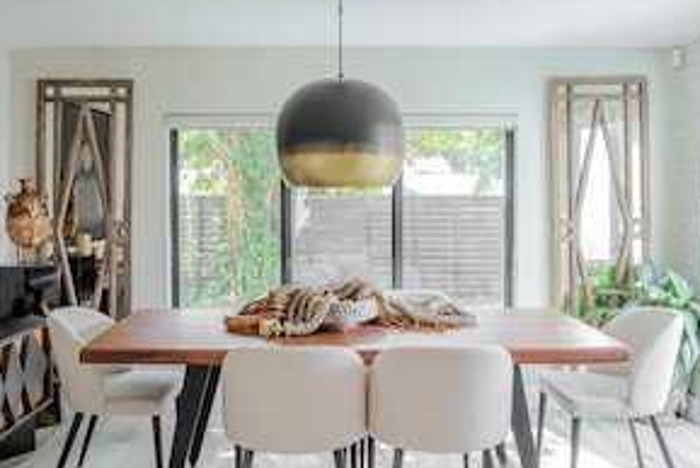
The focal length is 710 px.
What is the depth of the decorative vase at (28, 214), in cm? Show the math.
Opposite edges: (28, 178), (28, 250)
True span ≈ 39.6 cm
Span in the image = 250 - 178 = 72 px
Depth = focal length × true span / span in the image = 710 × 39.6 / 72 = 390.5 cm
